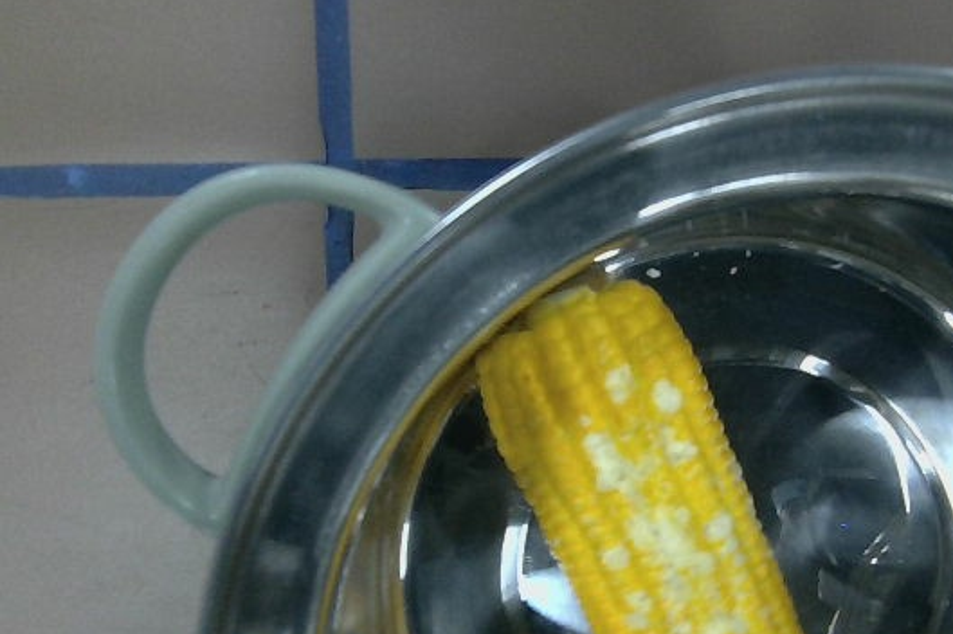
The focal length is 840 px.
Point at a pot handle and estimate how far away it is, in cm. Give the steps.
Pixel: (173, 476)
Endpoints: (124, 457), (330, 168)
Span in the image = sqrt((330 - 124)^2 + (457 - 168)^2) = 355 px
Physical span ≈ 6.3 cm
Distance from the camera = focal length * physical span / span in the image = 840 * 6.3 / 355 = 14.9 cm
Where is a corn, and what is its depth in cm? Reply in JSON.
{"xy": [599, 402], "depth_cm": 18.0}
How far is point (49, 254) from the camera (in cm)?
25.3
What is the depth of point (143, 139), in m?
0.251
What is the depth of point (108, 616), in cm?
26.9
